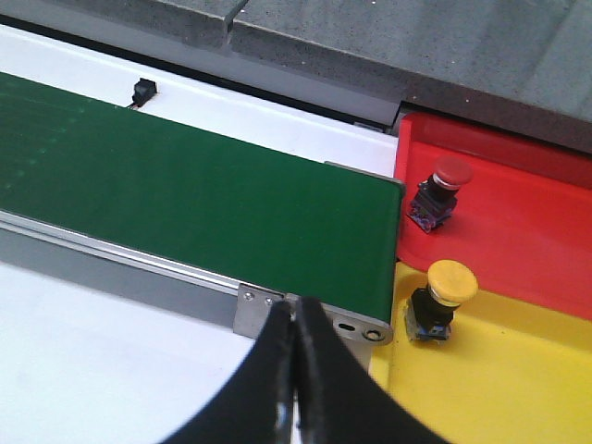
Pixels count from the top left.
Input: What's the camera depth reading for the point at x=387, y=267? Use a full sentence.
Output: The distance from the camera to the point at x=387, y=267 comes out to 35.3 cm.
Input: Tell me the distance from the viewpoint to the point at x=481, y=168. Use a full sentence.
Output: Relative to the camera, the point at x=481, y=168 sits at a depth of 56.5 cm.
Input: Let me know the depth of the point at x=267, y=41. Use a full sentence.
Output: In camera coordinates, the point at x=267, y=41 has a depth of 53.6 cm.
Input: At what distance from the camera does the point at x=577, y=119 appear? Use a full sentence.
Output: The camera sees the point at x=577, y=119 at a depth of 50.6 cm.
